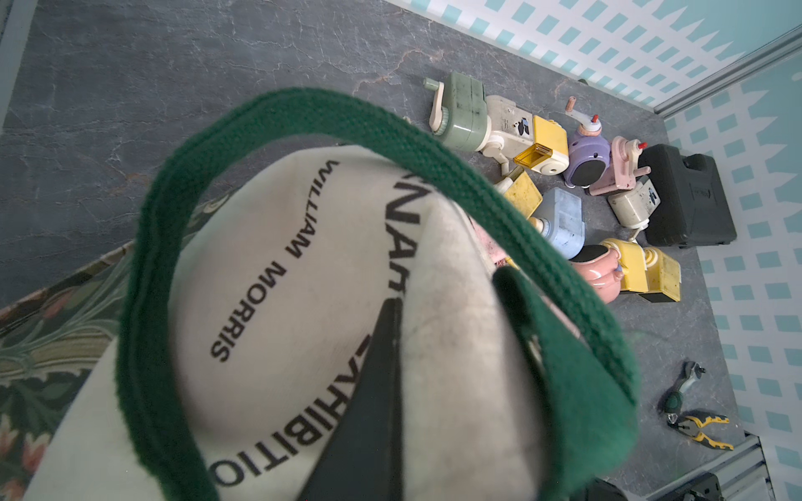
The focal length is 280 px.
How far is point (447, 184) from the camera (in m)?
0.090
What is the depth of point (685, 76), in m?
0.649
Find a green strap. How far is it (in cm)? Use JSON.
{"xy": [154, 437], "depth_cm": 9.3}
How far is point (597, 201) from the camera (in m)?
0.549
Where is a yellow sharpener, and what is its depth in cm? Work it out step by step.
Pixel: (633, 256)
Opposite edges: (618, 239), (642, 293)
Size in pixels = √((642 − 618)² + (293 − 239)²) = 59 px
Physical size ≈ 9.8 cm
Depth = focal length × physical size / size in pixels = 280 × 9.8 / 59 = 46.5 cm
